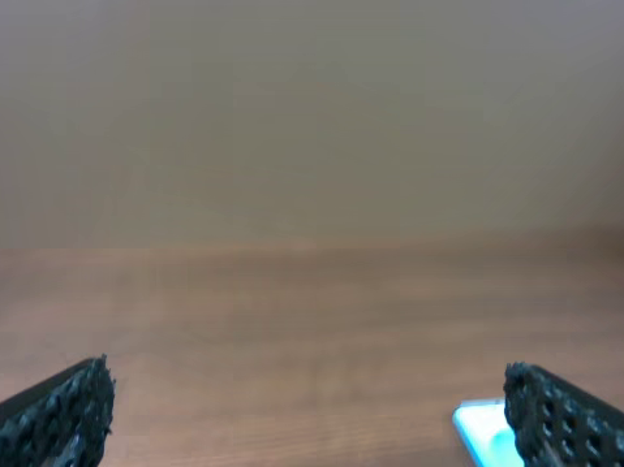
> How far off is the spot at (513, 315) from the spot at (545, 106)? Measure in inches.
14.1 inches
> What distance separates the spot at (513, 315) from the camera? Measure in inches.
19.3 inches
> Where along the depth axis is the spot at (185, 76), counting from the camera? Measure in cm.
54.7 centimetres
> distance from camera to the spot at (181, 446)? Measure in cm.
31.6 centimetres
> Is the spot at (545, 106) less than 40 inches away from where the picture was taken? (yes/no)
yes
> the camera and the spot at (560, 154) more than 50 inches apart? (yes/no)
no
